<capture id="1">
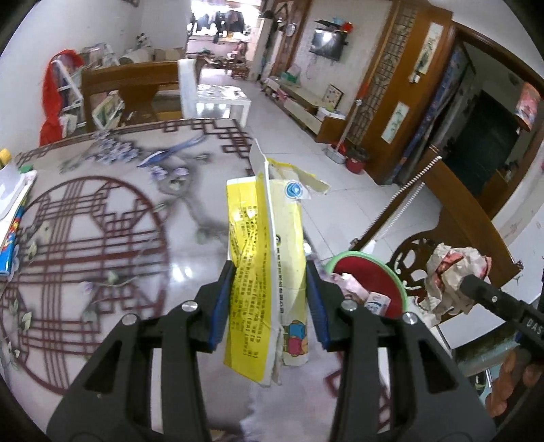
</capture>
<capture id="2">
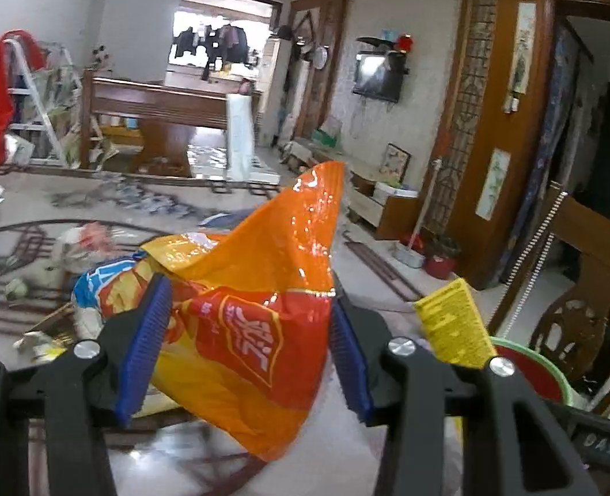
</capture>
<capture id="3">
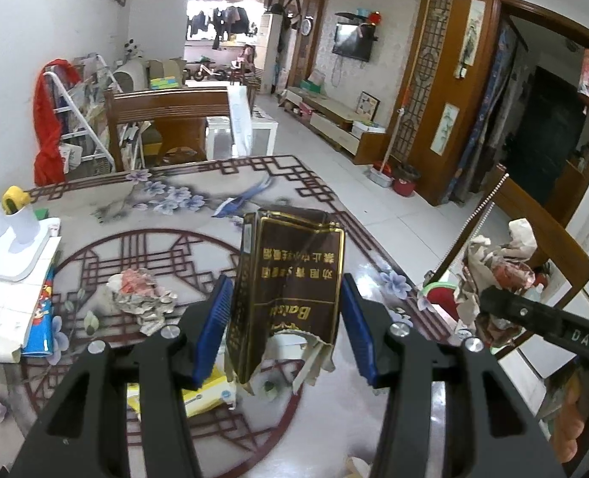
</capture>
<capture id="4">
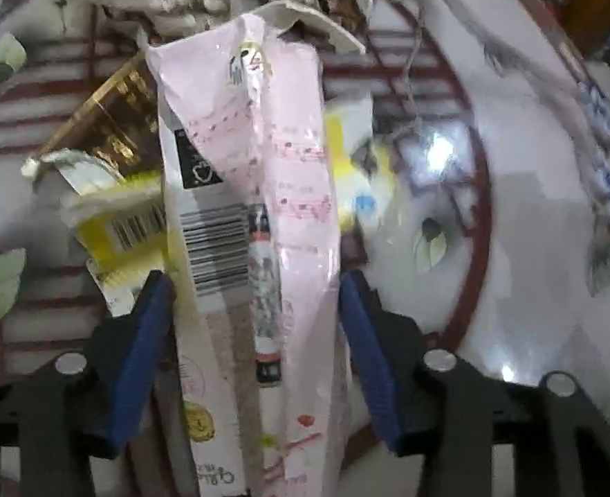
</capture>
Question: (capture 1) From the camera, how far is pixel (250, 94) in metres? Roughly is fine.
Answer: 3.30 m

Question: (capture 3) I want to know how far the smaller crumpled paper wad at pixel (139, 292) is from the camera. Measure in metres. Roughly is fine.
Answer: 0.27 m

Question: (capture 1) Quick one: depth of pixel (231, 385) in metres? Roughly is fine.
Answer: 0.18 m

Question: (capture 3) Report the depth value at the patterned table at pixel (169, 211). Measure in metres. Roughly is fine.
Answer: 0.47 m

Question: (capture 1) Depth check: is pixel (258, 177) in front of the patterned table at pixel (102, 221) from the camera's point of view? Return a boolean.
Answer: true

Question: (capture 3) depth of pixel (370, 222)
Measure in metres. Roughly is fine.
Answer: 1.88 m

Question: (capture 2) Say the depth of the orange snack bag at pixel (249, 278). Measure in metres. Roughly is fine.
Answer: 0.11 m

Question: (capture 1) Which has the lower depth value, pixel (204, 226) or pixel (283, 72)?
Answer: pixel (204, 226)

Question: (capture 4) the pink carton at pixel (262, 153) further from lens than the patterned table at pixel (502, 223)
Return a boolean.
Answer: false

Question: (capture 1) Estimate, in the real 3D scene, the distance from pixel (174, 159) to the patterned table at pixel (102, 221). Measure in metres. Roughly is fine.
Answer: 0.22 m

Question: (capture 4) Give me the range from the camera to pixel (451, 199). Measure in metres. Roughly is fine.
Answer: 0.23 m

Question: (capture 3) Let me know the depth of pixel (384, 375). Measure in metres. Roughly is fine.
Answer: 0.07 m

